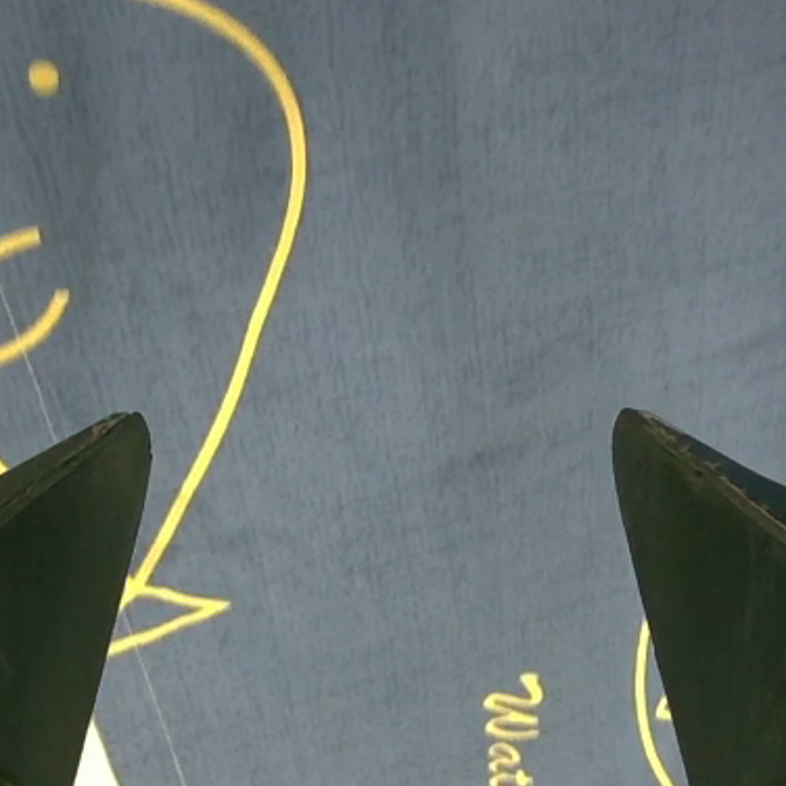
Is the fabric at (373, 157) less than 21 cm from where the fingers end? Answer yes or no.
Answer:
yes
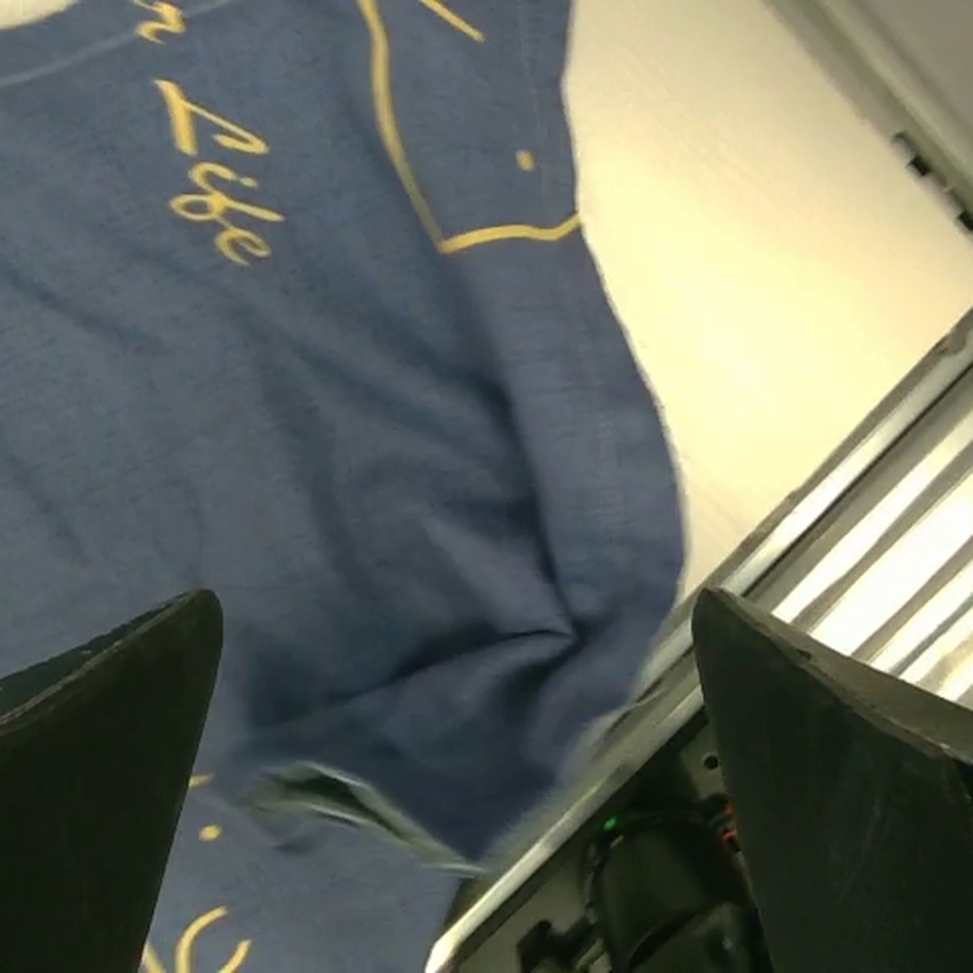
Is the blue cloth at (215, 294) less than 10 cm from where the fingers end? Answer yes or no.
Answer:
no
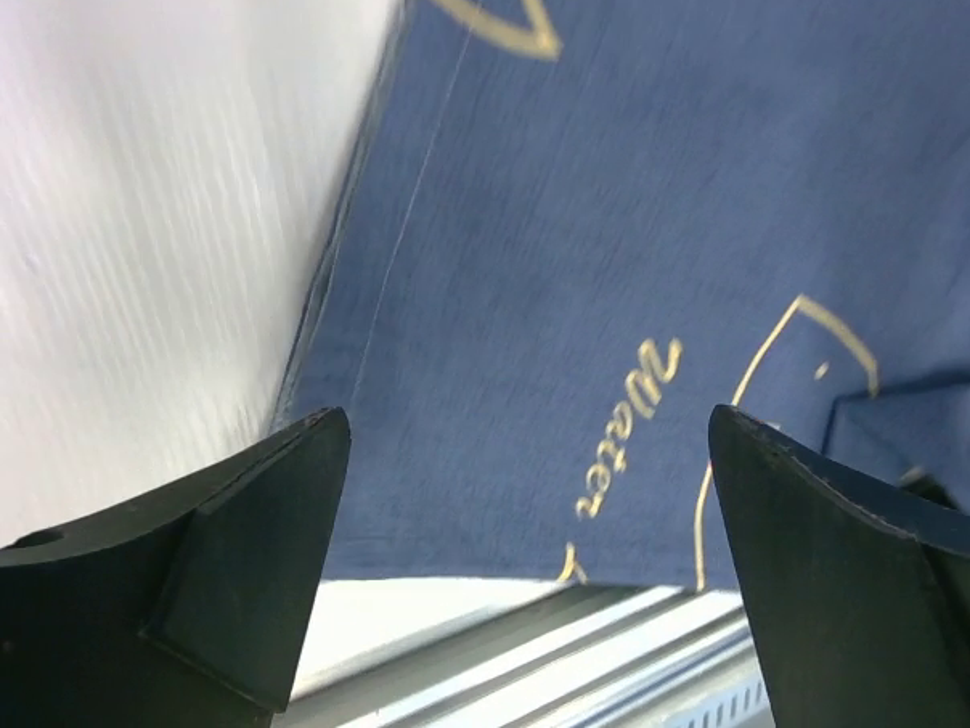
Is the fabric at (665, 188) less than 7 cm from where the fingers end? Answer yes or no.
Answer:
no
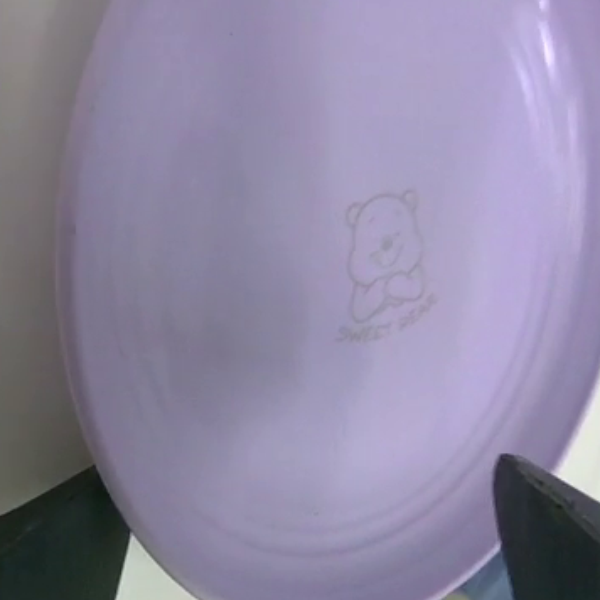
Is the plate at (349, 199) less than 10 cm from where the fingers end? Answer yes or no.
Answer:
yes
